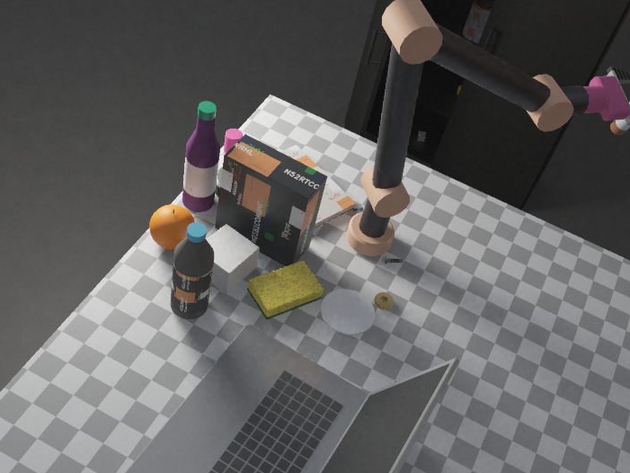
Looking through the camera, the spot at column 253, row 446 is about 1.25 meters away.
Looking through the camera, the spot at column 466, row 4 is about 2.62 meters away.
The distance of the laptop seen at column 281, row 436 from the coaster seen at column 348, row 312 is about 0.28 meters.
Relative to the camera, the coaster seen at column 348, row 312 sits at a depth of 1.46 meters.
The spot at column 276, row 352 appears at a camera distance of 1.37 meters.
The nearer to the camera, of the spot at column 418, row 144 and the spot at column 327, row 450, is the spot at column 327, row 450.
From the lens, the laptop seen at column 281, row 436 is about 1.27 meters away.
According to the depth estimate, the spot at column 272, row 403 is 1.31 meters from the camera.
